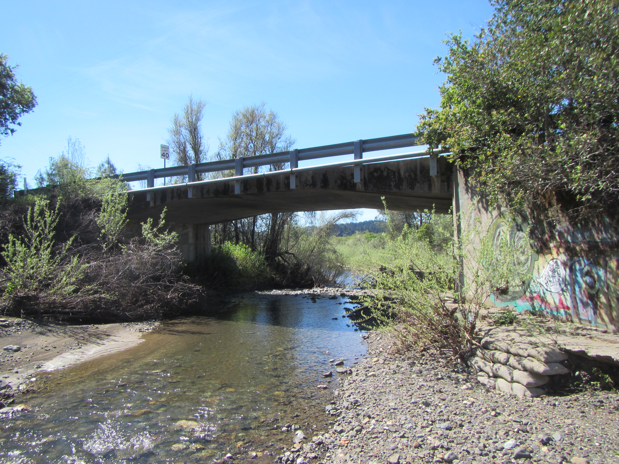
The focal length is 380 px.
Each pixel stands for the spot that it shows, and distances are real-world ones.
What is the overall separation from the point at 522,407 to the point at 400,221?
27.7 m

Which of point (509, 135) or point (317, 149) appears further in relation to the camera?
point (317, 149)

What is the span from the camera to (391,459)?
353cm

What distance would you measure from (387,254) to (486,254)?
1.60m

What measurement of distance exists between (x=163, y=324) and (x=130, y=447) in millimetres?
7483

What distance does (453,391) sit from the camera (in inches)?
203

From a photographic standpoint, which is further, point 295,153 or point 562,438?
point 295,153

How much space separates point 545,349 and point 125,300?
11012 millimetres

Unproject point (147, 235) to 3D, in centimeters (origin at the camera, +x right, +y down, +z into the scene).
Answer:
(-520, 12, 1221)

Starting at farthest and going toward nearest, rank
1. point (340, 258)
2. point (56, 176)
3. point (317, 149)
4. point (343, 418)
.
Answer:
point (340, 258) > point (56, 176) > point (317, 149) > point (343, 418)

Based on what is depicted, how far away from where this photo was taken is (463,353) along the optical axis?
6066 mm

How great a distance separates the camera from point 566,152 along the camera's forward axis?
5.78 meters

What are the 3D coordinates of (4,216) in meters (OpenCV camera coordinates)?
(-9.82, -0.51, 12.23)

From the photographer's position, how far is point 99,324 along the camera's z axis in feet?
34.2

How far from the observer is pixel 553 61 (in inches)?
244

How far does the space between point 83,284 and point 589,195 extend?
12.0 metres

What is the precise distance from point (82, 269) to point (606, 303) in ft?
38.3

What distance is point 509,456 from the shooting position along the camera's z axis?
11.0ft

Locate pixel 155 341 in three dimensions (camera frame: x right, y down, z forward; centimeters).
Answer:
(-365, 260, 900)

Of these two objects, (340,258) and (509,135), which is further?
(340,258)

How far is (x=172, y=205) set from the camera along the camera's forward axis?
15477 millimetres

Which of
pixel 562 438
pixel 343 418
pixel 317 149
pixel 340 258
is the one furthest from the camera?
pixel 340 258

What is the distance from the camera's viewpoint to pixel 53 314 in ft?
31.7
